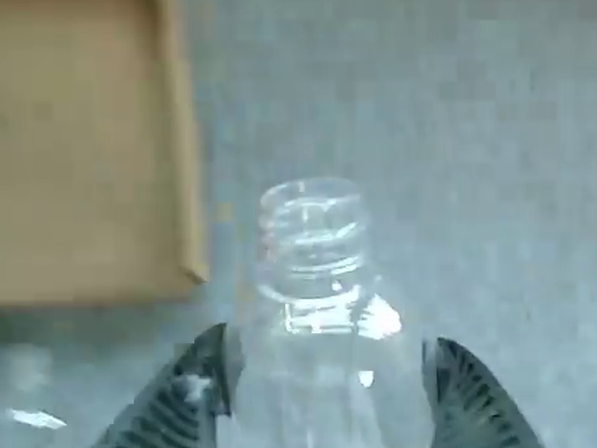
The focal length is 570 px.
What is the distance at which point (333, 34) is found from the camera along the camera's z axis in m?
0.303

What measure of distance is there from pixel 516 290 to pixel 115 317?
196mm

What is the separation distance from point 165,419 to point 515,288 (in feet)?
0.763

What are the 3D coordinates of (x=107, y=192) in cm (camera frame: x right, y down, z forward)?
(-8.8, -1.4, 27.6)

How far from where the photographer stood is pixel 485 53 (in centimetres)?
31.1

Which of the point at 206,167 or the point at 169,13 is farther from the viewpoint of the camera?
the point at 206,167

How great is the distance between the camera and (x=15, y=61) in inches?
11.16

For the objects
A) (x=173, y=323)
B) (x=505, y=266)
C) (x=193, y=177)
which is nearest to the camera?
(x=193, y=177)

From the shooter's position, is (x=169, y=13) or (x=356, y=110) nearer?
(x=169, y=13)

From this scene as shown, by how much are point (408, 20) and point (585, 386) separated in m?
0.214

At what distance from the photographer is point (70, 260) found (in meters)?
0.268

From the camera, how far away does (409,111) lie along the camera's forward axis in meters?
0.300

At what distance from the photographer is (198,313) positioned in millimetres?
268

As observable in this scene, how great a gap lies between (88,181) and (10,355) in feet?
0.274

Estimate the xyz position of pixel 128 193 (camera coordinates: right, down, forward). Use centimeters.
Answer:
(-7.9, -1.4, 27.6)

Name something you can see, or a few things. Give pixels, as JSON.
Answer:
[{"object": "bottle", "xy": [312, 244]}]

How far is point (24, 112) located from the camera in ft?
0.917

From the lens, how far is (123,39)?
0.948 ft
